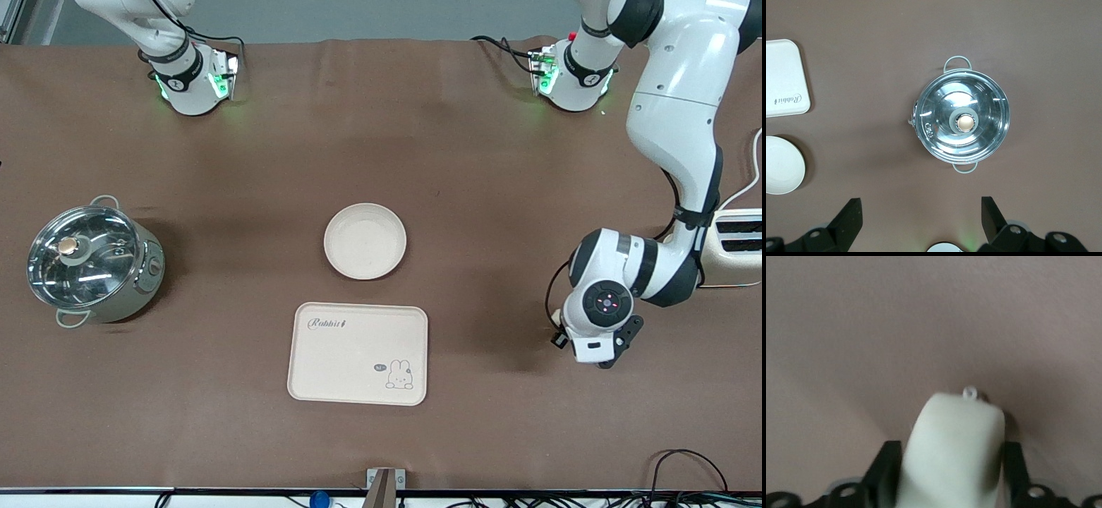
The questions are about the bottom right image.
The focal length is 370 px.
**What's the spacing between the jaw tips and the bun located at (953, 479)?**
About 0.035 m

